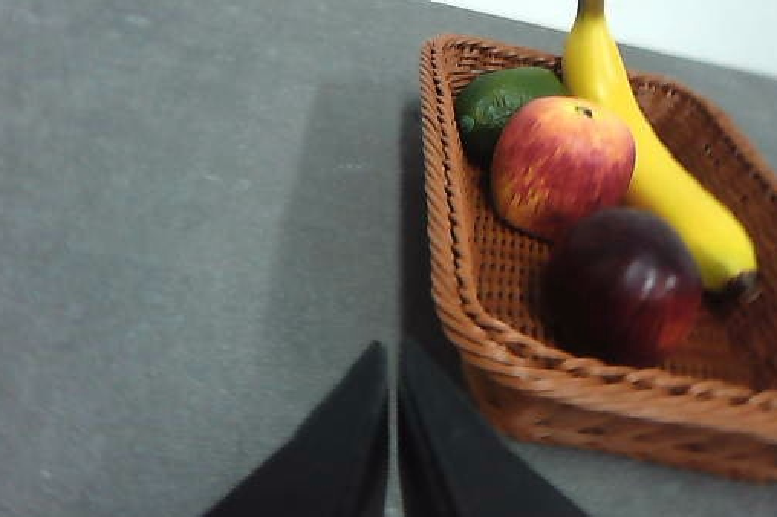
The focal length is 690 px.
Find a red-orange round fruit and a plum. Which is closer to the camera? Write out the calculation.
Red-orange round fruit: at (560, 161), depth ≈ 33.0 cm
Plum: at (629, 285), depth ≈ 26.9 cm
Comparison: 26.9 < 33.0
Closer to the camera: plum
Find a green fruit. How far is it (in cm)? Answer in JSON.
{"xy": [497, 106], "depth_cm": 39.0}
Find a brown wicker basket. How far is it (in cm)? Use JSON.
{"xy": [505, 347], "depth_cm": 21.8}
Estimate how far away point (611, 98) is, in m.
0.406
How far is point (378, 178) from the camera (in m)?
0.402
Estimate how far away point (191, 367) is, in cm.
26.0
